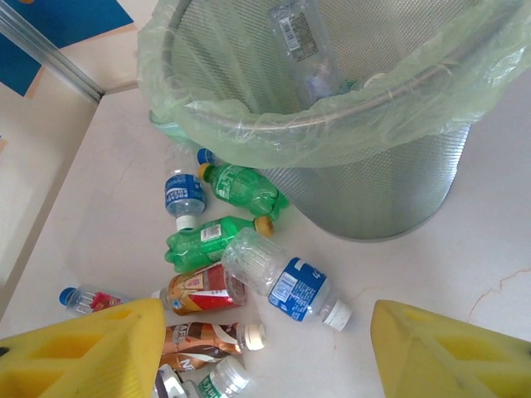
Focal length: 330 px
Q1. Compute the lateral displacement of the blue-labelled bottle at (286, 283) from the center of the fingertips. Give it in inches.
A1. right 0.9 in

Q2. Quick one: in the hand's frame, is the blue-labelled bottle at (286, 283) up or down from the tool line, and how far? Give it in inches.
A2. down 6.9 in

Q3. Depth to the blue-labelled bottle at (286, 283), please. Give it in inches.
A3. 14.3 in

